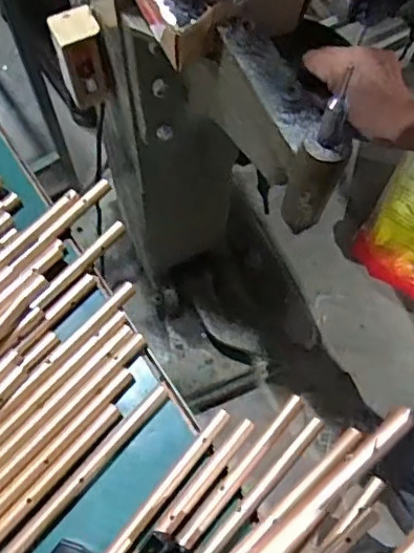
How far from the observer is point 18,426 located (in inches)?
22.59

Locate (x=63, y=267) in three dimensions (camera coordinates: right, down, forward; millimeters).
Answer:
(-159, -9, 661)

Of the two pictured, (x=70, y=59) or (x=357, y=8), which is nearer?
(x=357, y=8)

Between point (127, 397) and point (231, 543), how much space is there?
0.17 m

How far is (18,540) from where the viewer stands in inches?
21.33

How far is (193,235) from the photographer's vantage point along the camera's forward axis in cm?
121.5

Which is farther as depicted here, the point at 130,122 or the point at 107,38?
the point at 130,122

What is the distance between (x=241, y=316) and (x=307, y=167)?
852 millimetres

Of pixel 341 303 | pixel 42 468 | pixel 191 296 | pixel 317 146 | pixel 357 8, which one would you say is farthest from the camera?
pixel 341 303

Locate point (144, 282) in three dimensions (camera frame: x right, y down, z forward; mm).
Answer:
(-136, 17, 1296)

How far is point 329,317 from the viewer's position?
1.39m

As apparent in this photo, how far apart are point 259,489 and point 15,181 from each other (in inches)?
17.15

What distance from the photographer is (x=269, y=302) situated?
1.33 meters

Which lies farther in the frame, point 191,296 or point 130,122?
point 191,296

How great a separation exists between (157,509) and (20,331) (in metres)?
0.23

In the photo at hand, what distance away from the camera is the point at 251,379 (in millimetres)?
1306

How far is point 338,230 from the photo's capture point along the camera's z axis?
1501mm

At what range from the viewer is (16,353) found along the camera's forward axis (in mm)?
596

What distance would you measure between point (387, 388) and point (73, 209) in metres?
0.94

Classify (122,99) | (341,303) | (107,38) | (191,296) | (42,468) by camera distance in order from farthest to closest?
1. (341,303)
2. (191,296)
3. (122,99)
4. (107,38)
5. (42,468)

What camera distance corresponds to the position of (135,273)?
4.353ft

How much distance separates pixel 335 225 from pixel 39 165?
0.73m

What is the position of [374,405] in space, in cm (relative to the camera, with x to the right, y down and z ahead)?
(38.1, 29.5, 133.4)
